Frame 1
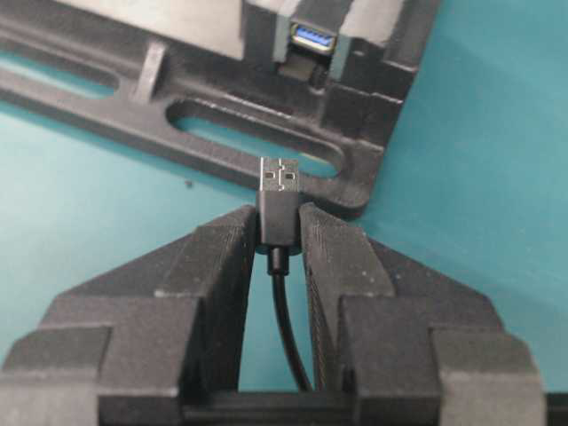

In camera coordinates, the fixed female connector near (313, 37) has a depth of 21 cm.
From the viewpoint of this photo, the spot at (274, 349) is 19 cm away.
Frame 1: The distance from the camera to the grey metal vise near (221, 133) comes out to 25 cm.
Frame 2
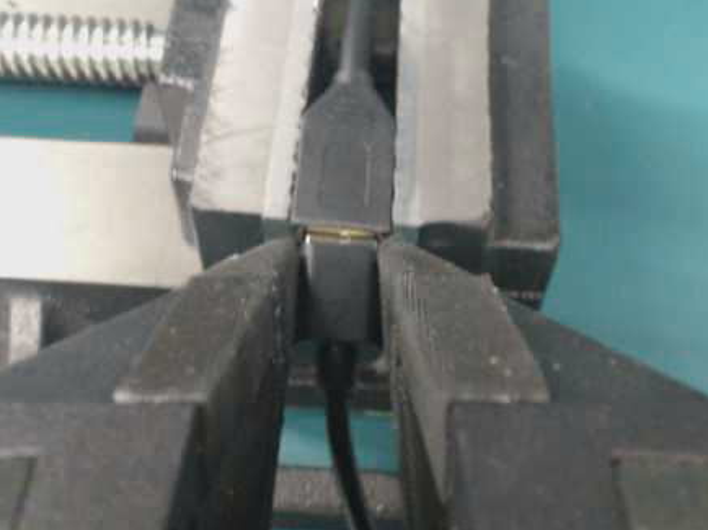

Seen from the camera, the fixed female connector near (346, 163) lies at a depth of 20 cm.
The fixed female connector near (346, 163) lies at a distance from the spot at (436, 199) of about 2 cm.
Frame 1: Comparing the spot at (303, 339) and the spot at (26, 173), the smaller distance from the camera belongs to the spot at (303, 339).
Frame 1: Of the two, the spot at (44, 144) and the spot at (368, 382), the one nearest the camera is the spot at (368, 382).
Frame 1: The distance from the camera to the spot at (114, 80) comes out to 26 cm.
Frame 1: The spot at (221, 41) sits 24 cm from the camera.
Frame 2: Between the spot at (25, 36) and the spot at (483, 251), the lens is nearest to the spot at (483, 251).
